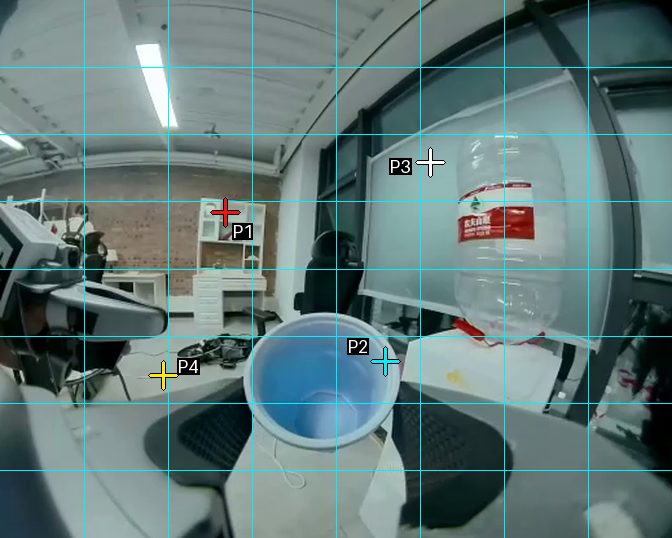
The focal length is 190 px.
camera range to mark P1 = 2715 millimeters.
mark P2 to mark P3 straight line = 1457 millimeters.
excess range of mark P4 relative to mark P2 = 1022 millimeters.
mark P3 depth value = 1176 millimeters.
